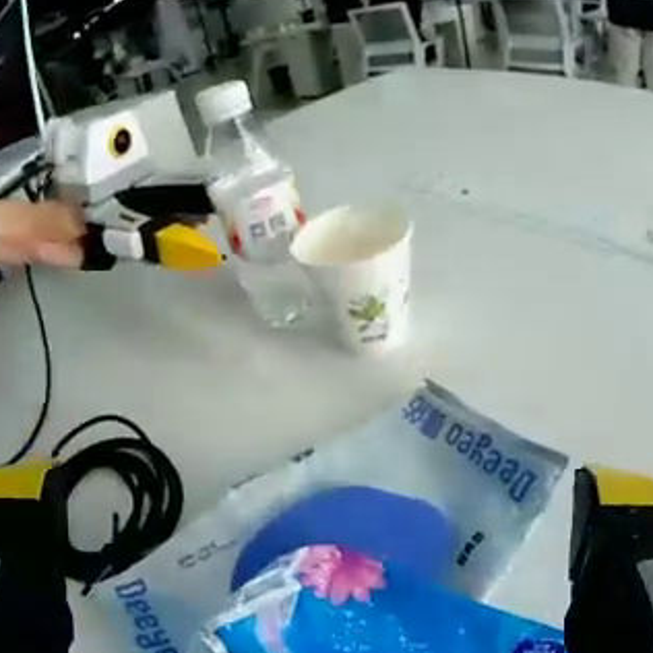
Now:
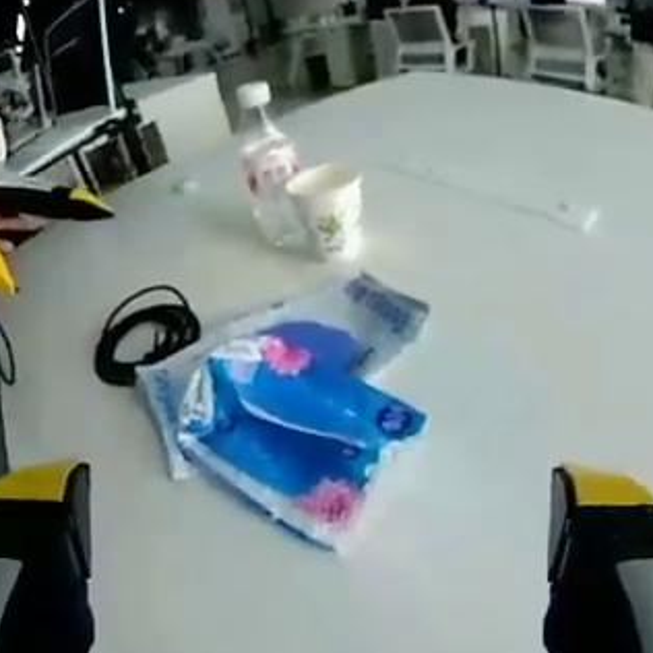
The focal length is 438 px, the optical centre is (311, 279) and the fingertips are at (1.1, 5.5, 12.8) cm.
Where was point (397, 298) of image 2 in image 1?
[510, 443]
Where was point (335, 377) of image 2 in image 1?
[430, 597]
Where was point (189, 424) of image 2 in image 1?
out of view
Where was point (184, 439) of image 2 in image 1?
out of view
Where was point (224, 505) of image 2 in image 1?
out of view
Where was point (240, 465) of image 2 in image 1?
out of view
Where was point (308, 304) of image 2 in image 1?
[354, 451]
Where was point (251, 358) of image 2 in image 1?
[285, 592]
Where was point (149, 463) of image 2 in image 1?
out of view
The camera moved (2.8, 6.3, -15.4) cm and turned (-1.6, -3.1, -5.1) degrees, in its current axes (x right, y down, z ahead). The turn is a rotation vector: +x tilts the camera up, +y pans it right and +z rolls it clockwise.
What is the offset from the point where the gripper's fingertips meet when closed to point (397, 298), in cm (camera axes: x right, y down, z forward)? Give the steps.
In image 1: (510, 443)
Lens distortion: too large to triangulate
Depth by eye ≈ 32.9 cm
Right of the camera ≈ 6.6 cm
Down from the camera ≈ 1.5 cm
From the fingertips = (right, down, depth) - fingertips = (6.6, 1.5, 32.9) - (1.1, 5.5, 12.8) = (5.5, -4.0, 20.1) cm
Would closing now pinch that exact spot? no
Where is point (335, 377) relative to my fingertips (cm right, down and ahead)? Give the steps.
In image 1: (430, 597)
Lens distortion: too large to triangulate
Depth by eye ≈ 28.9 cm
Right of the camera = (x - centre x) * depth / focal length = (335 - 311) * 28.9 / 438 = 1.6 cm
Down from the camera = (y - centre y) * depth / focal length = (377 - 279) * 28.9 / 438 = 6.5 cm
From the fingertips = (right, down, depth) - fingertips = (1.6, 6.5, 28.9) - (1.1, 5.5, 12.8) = (0.5, 1.0, 16.1) cm
Would closing now pinch that exact spot? no
